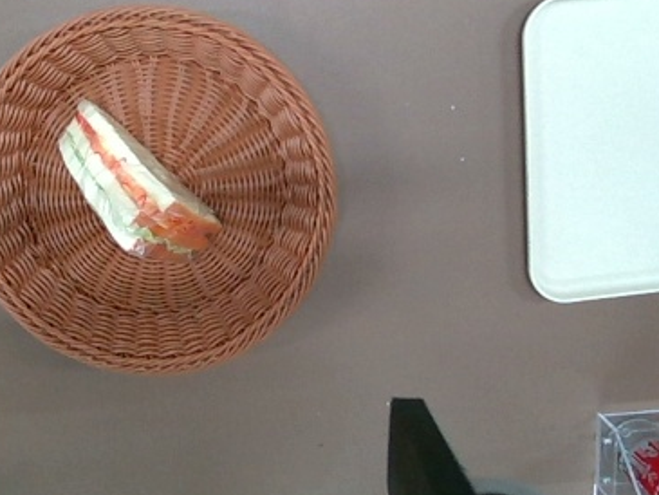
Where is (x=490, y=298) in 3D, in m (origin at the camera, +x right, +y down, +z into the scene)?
(0.141, 0.044, 0.655)

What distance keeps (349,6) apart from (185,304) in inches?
11.28

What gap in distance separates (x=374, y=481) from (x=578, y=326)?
23.7 cm

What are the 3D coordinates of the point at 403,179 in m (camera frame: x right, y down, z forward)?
(0.062, -0.059, 0.612)

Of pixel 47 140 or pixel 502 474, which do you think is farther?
pixel 502 474

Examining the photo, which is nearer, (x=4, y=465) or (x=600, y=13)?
(x=600, y=13)

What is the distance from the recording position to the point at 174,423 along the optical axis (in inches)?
25.57

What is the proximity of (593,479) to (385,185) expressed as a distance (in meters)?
0.356

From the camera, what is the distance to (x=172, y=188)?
0.491 meters

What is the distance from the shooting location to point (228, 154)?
22.65 inches

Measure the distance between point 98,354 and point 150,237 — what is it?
140mm

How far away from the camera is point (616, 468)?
0.712 m

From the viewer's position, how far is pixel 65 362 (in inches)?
24.36

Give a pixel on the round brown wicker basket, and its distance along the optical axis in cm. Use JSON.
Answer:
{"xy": [20, 266], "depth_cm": 55.5}

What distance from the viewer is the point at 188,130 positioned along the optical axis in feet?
1.856

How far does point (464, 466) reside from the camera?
2.299ft

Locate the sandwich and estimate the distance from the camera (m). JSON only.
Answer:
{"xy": [132, 185], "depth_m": 0.476}

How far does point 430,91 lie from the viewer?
594 millimetres

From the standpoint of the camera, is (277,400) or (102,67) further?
(277,400)
